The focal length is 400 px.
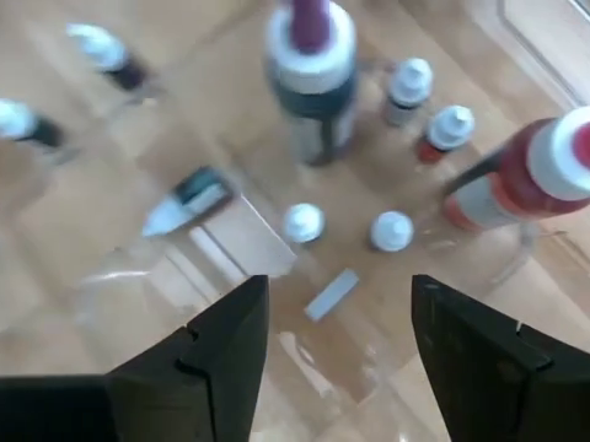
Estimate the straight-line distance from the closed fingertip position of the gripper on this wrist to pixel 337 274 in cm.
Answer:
11.3

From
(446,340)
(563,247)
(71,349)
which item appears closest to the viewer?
(446,340)

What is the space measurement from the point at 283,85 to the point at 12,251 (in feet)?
0.65

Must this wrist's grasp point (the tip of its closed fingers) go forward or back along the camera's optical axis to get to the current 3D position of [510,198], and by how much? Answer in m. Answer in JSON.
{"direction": "forward", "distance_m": 0.038}

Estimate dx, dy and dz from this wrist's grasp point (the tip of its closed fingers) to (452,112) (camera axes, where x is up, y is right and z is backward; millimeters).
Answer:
(68, 57, -69)

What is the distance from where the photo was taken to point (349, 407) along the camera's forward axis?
213 millimetres

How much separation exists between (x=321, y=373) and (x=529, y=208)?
0.441ft

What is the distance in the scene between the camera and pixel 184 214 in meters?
0.21

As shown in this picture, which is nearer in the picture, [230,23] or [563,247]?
[563,247]

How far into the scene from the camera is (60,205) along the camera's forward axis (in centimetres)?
23.9

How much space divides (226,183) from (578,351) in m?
0.19

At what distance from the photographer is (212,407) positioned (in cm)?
6.2

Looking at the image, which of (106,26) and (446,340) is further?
(106,26)

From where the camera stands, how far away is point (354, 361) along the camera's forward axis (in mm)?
215

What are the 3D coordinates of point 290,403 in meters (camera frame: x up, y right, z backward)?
(-0.099, -0.002, -0.216)

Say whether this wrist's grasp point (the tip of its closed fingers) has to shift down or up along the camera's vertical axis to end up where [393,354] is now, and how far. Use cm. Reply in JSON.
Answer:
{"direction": "down", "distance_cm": 5.3}

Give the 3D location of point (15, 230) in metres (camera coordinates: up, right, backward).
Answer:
(-0.005, -0.165, -0.240)

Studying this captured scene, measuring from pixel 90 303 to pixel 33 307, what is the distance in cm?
3.5

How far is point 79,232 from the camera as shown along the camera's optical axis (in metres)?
0.24

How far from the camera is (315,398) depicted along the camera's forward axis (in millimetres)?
215

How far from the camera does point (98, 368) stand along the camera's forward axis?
0.23 metres

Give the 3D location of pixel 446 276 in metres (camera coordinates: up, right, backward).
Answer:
(-0.031, 0.083, -0.216)

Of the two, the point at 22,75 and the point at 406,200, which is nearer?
the point at 406,200

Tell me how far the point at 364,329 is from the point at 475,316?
145mm

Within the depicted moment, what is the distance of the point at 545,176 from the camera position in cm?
12.6

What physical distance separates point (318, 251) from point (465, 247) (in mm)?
80

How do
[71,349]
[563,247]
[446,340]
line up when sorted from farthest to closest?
[71,349] → [563,247] → [446,340]
